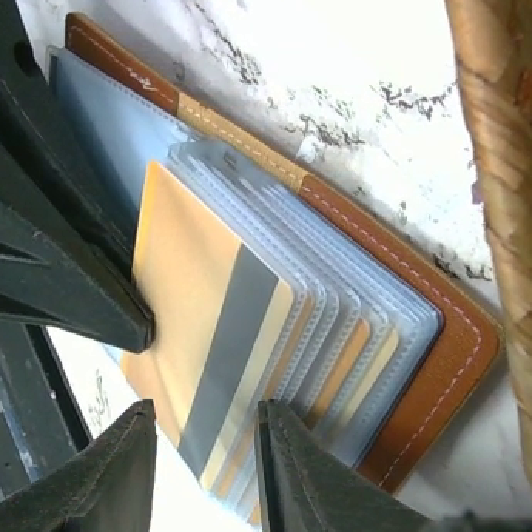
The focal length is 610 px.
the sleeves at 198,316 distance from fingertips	1 inch
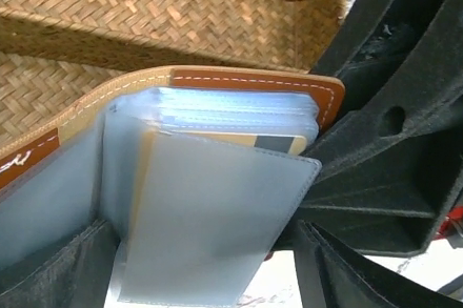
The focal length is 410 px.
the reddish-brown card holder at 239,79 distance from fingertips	2 inches
